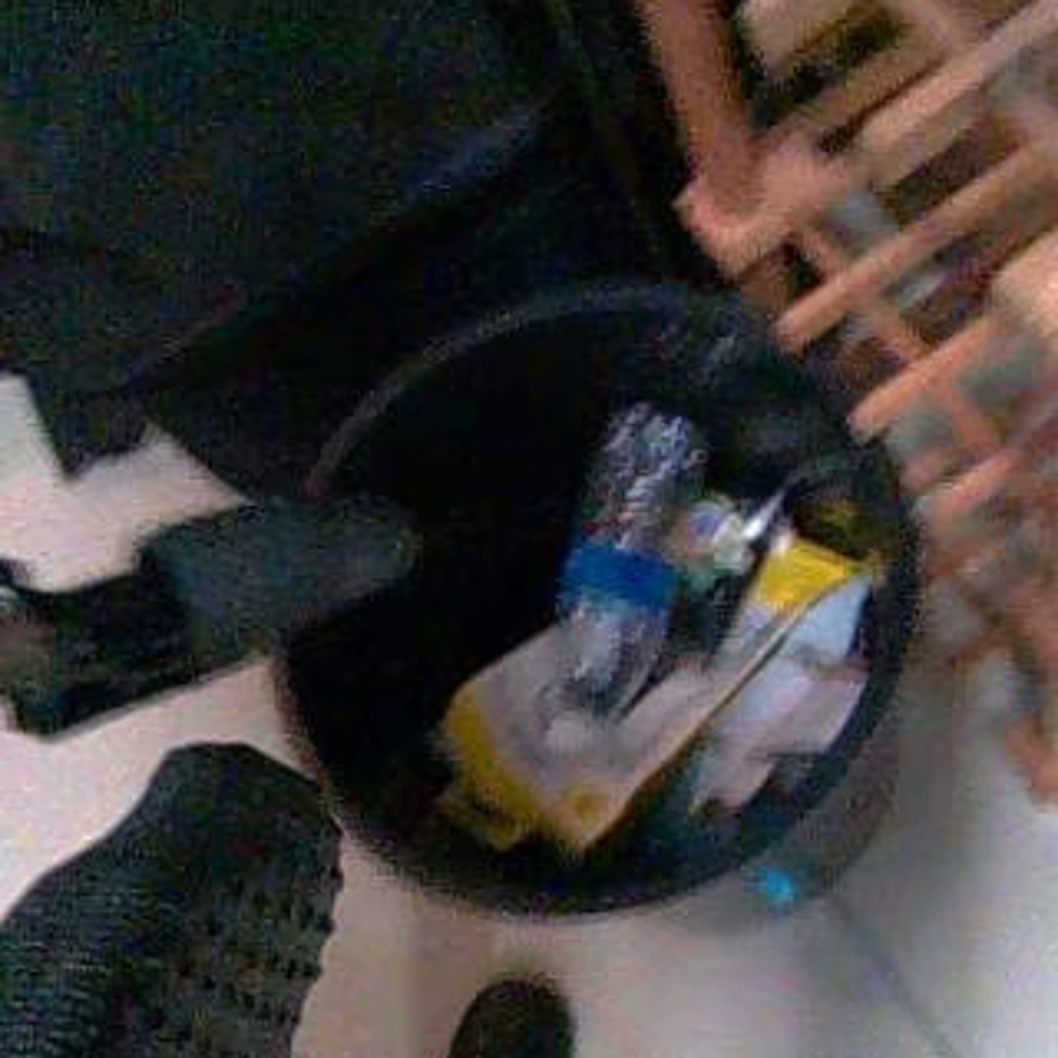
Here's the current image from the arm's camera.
will need to grip the bottle @ x=639, y=484, how wide is it -> Approximately 1.8 inches.
I'm curious how long the bottle @ x=639, y=484 is. -> Approximately 5.3 inches.
Find the depth of the bottle @ x=639, y=484. -> Approximately 22.5 inches.
